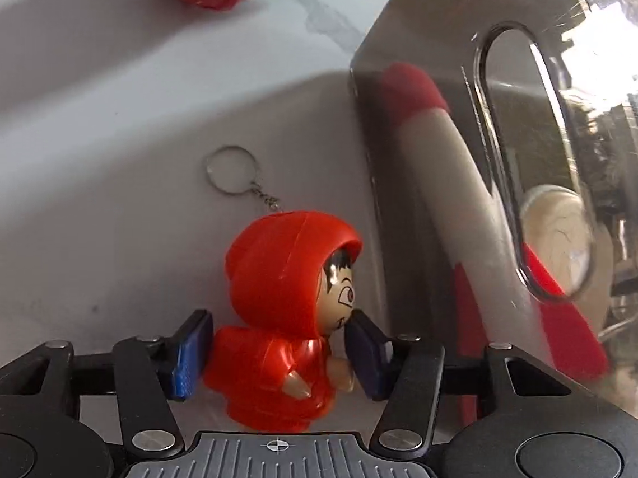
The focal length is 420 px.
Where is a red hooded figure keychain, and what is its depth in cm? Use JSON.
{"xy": [276, 372], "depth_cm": 11.9}
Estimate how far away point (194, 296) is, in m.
0.174
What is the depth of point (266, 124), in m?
0.199
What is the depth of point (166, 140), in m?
0.186
